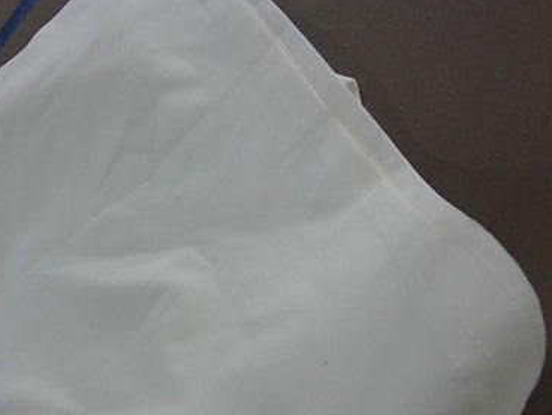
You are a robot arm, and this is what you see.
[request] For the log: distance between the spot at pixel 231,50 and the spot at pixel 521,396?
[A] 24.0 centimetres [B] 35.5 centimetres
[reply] [A] 24.0 centimetres
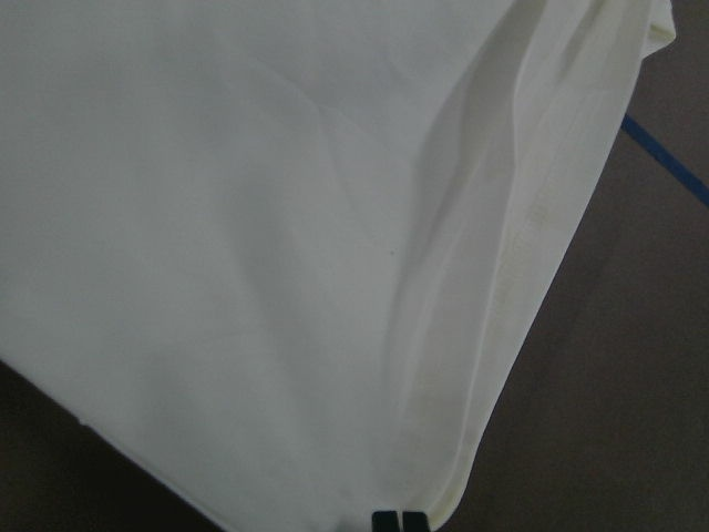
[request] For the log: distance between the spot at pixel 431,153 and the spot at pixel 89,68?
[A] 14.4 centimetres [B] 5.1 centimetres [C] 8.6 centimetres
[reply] [A] 14.4 centimetres
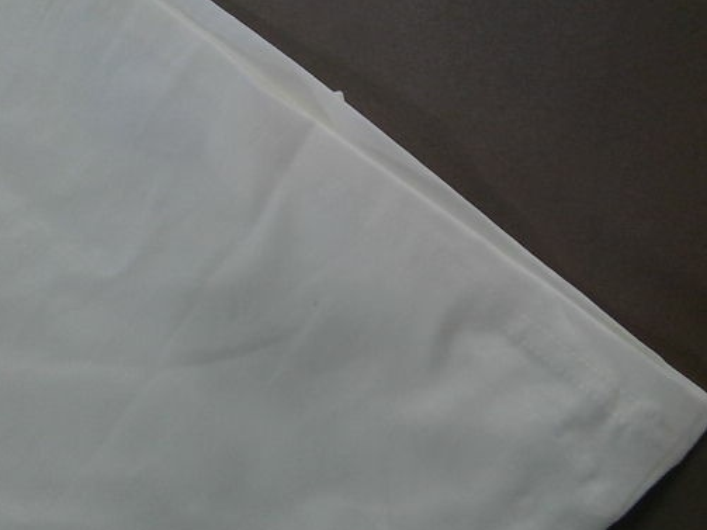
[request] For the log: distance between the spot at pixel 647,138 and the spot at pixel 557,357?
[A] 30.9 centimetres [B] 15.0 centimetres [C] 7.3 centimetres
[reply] [C] 7.3 centimetres
